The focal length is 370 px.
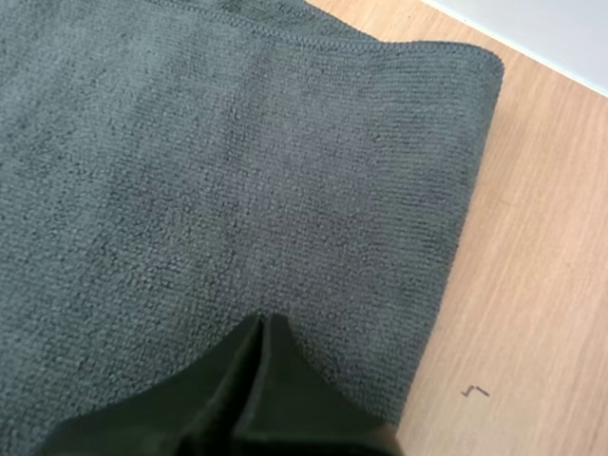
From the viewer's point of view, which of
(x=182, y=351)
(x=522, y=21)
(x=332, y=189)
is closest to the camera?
(x=182, y=351)

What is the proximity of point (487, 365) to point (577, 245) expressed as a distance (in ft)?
0.20

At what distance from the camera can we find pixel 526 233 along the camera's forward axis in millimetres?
144

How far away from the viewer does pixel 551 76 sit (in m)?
0.17

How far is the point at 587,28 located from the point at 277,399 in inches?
7.42

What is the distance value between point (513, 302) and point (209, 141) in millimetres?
129

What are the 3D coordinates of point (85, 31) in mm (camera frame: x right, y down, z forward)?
(-92, -83, 152)

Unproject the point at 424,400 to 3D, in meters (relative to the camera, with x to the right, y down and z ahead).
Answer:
(0.039, 0.057, 0.124)

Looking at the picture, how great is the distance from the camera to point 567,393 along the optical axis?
127mm

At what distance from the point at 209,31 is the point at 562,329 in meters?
0.18

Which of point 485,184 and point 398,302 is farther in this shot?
point 485,184

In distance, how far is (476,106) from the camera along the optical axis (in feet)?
0.44

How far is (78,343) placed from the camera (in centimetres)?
11.2

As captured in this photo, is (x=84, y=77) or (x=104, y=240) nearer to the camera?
(x=104, y=240)

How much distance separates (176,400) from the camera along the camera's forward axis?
62 millimetres

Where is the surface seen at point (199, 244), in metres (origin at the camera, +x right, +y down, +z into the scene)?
(-0.036, 0.005, 0.125)

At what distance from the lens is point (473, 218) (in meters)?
0.14

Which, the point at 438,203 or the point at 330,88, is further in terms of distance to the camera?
the point at 330,88

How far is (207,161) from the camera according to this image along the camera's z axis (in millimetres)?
138

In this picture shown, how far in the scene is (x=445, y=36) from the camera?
171mm

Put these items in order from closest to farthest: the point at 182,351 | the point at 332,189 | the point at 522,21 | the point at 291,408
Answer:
the point at 291,408 → the point at 182,351 → the point at 332,189 → the point at 522,21

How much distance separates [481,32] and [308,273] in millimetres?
143

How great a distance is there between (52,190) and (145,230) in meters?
0.04
